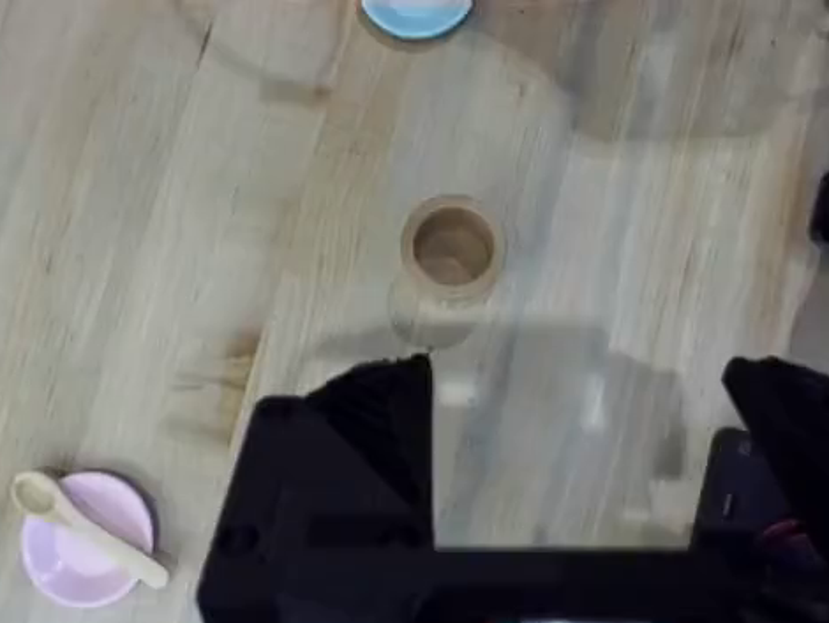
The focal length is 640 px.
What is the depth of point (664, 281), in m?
0.401
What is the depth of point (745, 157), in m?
0.408
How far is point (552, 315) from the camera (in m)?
0.400
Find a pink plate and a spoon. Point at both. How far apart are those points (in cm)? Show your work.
Pink plate: pixel (76, 576), depth: about 38.5 cm
Spoon: pixel (41, 500), depth: about 38.0 cm
Offset across the image: about 5.0 cm
Depth offset = 38.5 - 38.0 = 0.5 cm
Total distance = sqrt(offset across the image^2 + depth offset^2) = sqrt(5.0^2 + 0.5^2) = 5.0 cm
